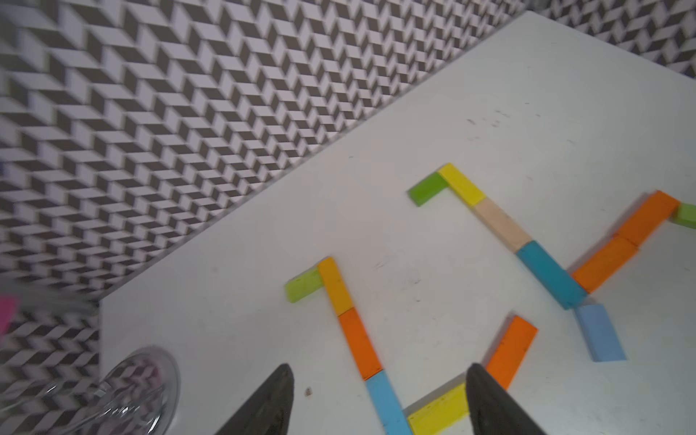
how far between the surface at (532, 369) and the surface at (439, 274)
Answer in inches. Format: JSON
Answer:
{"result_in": 5.8}
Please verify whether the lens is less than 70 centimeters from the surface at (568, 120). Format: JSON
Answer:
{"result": true}
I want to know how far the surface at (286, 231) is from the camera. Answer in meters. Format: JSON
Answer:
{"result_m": 0.451}
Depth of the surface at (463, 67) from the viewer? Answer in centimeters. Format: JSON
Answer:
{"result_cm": 52.7}
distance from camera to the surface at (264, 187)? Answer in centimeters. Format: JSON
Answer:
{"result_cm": 53.1}
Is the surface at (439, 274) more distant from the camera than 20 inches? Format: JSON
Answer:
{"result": false}
